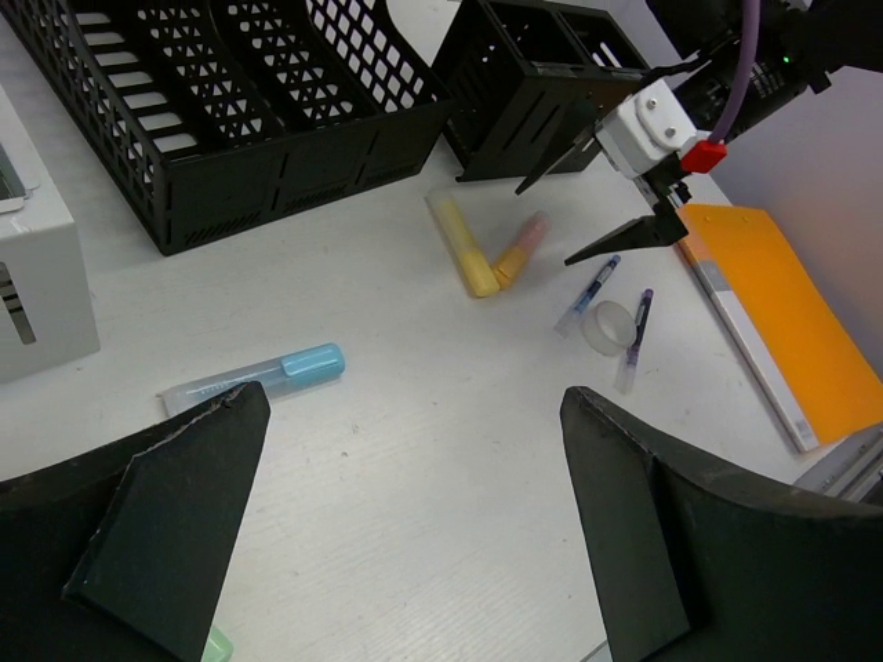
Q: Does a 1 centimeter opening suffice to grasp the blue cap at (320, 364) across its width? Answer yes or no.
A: no
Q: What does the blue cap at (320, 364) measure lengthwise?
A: 4 centimeters
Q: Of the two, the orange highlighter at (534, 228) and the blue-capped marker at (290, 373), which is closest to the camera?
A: the blue-capped marker
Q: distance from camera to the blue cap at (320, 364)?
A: 37 centimeters
